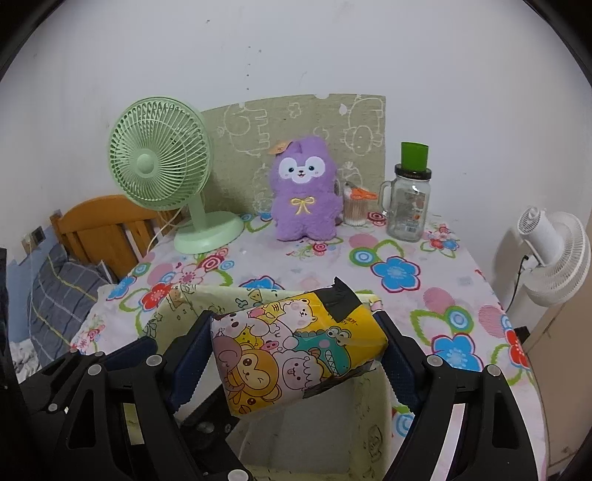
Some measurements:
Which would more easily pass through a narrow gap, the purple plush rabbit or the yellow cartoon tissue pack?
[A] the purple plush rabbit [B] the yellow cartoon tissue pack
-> B
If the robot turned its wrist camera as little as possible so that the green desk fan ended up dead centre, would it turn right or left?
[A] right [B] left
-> B
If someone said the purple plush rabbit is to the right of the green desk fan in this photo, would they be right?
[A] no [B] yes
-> B
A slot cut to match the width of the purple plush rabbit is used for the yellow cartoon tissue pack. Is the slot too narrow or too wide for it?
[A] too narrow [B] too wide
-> B
